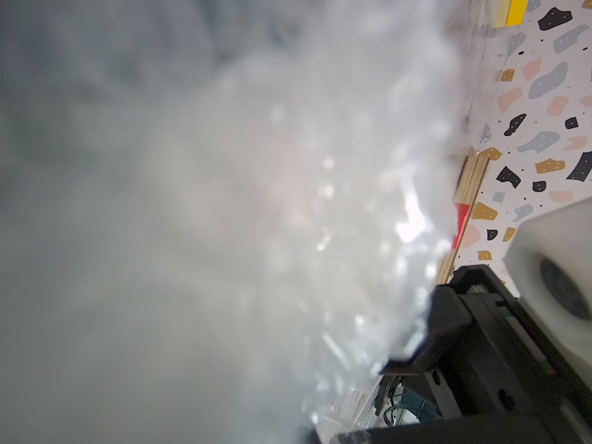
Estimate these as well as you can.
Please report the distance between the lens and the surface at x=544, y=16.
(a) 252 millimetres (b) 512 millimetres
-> b
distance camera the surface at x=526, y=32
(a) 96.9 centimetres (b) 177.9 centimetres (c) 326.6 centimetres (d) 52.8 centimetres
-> d
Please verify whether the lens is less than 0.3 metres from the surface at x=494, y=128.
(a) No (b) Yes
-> a
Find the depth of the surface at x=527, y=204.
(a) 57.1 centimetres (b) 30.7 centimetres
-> a
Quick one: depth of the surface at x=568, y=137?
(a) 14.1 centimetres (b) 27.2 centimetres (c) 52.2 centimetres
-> c
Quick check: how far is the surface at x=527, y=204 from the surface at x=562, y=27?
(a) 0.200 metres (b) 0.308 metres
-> b
